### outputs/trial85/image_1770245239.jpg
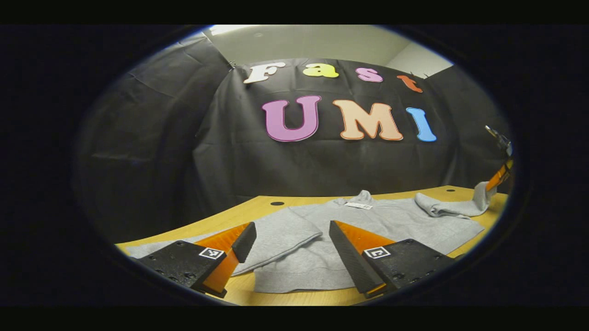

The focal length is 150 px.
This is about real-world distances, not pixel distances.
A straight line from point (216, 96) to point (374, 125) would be 98.7 cm long.
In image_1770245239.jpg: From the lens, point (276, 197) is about 72.0 cm away.
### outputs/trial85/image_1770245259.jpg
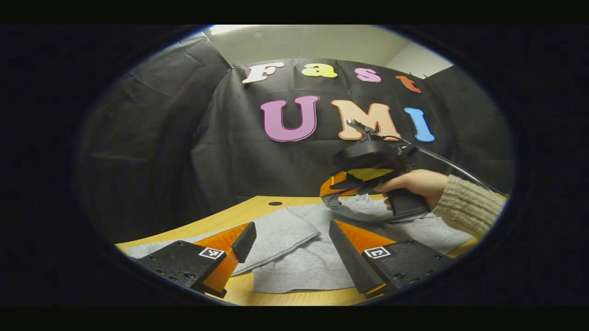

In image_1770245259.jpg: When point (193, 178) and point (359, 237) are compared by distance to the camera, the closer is point (359, 237).
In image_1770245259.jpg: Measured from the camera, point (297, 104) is 74.5 cm away.
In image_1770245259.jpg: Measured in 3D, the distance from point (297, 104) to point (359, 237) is 80.2 cm.
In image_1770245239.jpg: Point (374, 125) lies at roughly 67.2 cm from the camera.
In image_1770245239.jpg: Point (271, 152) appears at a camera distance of 74.6 cm.
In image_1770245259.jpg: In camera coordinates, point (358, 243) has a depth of 9.1 cm.
